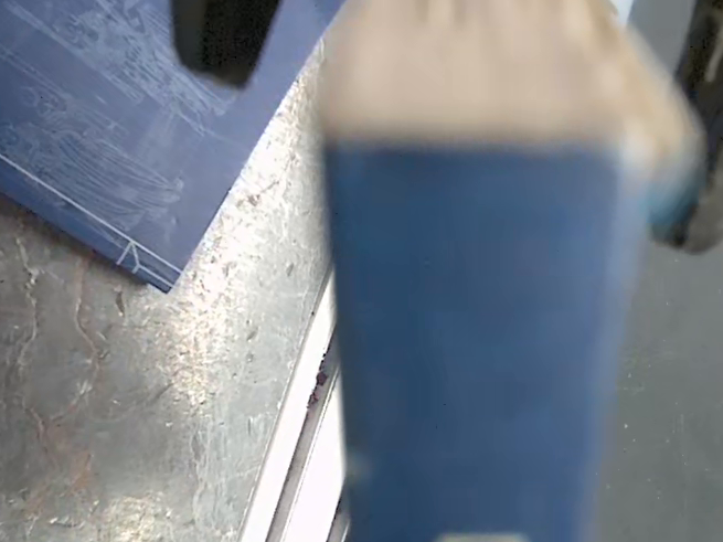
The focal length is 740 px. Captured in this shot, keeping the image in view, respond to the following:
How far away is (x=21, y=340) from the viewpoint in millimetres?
271

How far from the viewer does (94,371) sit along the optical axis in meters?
0.281

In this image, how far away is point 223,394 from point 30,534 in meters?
0.082

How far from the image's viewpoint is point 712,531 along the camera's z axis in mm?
487

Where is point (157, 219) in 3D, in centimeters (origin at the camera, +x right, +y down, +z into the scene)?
(-6.9, -1.5, 26.8)

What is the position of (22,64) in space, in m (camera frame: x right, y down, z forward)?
(-0.101, -0.057, 0.246)

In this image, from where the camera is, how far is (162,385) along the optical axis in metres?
0.293

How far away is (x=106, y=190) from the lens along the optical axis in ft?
0.851

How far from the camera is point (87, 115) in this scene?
0.828ft

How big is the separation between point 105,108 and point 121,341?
3.21 inches

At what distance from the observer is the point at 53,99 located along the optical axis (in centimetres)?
24.9

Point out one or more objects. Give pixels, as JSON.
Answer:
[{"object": "blue book", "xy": [472, 397]}]

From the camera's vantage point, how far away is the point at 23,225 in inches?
10.96
